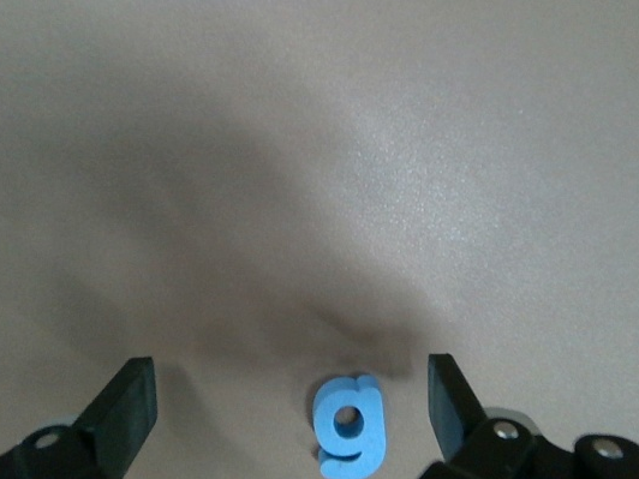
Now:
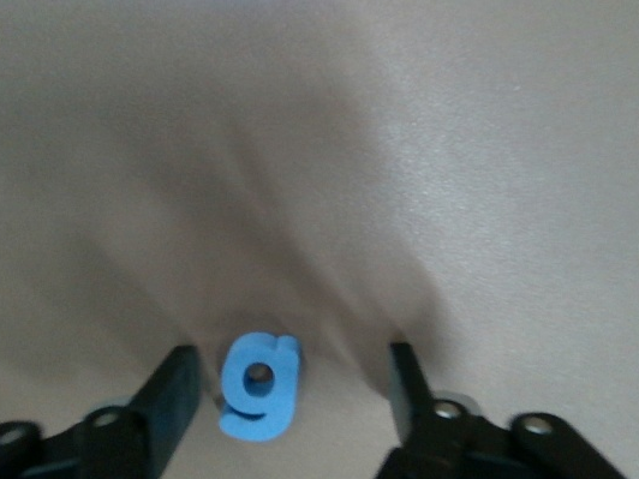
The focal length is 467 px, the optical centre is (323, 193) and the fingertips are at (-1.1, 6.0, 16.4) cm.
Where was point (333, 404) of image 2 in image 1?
[418, 429]
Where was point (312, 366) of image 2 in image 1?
[392, 398]
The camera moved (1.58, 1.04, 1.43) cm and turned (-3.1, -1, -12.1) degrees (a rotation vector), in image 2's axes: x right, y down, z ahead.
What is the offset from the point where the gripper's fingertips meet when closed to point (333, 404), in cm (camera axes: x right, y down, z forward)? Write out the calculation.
Match in image 1: (418, 429)
Lens distortion: small
Without the rotation = (418, 429) rotated by (3.1, 1, 12.1) degrees = (376, 414)
Shift in x = 376 - 333 = 43 px
Pixels from centre = 376 - 323 = 53 px
Depth = (focal length · move right - pixels from centre · move ahead) / shift = (467 · 1.58 - 53 · 1.43) / 43 = (737.86 - 75.79) / 43 = 662.07 / 43 = 15.4 cm
Right of the camera = (x - centre x) · depth / focal length = (333 - 323) · 15.4 / 467 = 0.3 cm
Down from the camera = (y - centre y) · depth / focal length = (404 - 193) · 15.4 / 467 = 7.0 cm
Offset = (right, down, depth) - fingertips = (0.3, 7.0, 15.4) - (-1.1, 6.0, 16.4) = (1.4, 1.0, -1.0) cm
Is that point where the fingertips would close? yes
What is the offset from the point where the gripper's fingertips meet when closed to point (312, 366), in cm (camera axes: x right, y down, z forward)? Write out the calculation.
Match in image 1: (392, 398)
Lens distortion: small
Without the rotation = (392, 398) rotated by (3.1, 1, 12.1) degrees = (358, 380)
Shift in x = 358 - 312 = 46 px
Pixels from centre = 358 - 323 = 35 px
Depth = (focal length · move right - pixels from centre · move ahead) / shift = (467 · 1.58 - 35 · 1.43) / 46 = (737.86 - 50.05) / 46 = 687.81 / 46 = 15.0 cm
Right of the camera = (x - centre x) · depth / focal length = (312 - 323) · 15.0 / 467 = -0.4 cm
Down from the camera = (y - centre y) · depth / focal length = (366 - 193) · 15.0 / 467 = 5.6 cm
Offset = (right, down, depth) - fingertips = (-0.4, 5.6, 15.0) - (-1.1, 6.0, 16.4) = (0.7, -0.4, -1.4) cm
Is that point where the fingertips would close? yes
